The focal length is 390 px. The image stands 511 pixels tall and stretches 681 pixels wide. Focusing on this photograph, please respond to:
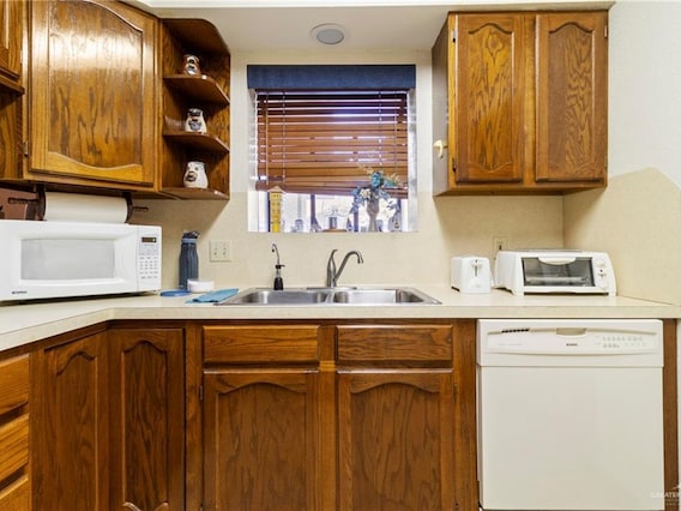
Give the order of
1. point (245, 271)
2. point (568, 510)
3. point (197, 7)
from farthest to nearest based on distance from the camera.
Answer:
point (245, 271) > point (197, 7) > point (568, 510)

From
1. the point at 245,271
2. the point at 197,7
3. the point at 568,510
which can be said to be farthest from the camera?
the point at 245,271

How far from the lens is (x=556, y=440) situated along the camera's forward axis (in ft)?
4.23

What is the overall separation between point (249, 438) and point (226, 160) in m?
1.32

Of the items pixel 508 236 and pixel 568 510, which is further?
pixel 508 236

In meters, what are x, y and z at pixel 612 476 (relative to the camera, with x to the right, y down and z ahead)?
(0.89, 0.73, 1.28)

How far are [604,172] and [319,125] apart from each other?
133cm

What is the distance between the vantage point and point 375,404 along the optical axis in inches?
52.7

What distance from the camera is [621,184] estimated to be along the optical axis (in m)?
1.55

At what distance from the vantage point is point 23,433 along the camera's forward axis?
943 millimetres

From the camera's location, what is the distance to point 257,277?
1976mm

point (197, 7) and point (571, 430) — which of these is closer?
point (571, 430)

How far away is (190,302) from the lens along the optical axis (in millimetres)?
1420

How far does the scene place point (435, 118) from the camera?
6.27 feet

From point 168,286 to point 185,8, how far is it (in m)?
1.26

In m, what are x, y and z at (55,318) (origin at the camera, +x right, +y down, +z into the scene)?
(-0.80, 0.18, 1.08)

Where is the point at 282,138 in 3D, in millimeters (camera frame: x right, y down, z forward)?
(-311, -623, 2061)

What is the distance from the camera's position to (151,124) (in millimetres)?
1598

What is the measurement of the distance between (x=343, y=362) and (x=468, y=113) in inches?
44.8

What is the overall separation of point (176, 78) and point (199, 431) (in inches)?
56.0

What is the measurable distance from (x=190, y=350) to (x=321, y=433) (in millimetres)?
536

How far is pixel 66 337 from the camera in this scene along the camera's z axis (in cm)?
112

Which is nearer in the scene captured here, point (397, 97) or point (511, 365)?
point (511, 365)
